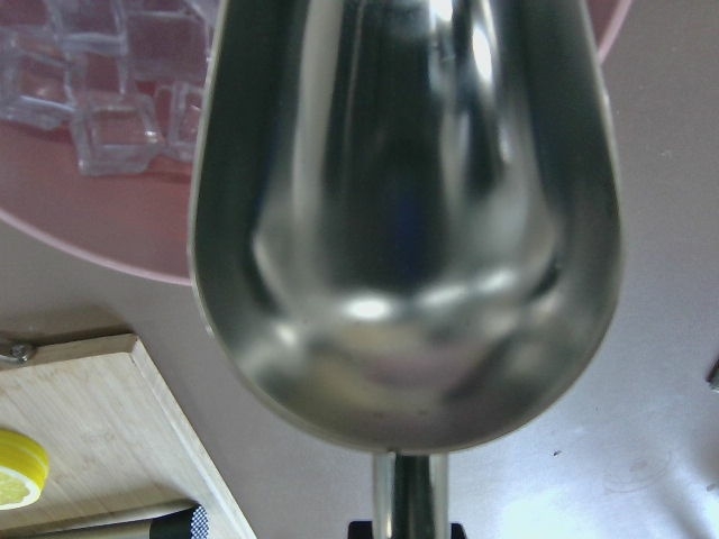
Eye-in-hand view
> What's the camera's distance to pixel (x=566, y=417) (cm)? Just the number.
39.6
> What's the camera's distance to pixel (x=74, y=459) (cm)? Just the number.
35.1
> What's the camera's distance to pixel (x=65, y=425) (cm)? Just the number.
32.8
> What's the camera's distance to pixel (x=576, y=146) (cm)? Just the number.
14.2
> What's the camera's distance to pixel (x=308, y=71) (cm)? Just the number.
12.7
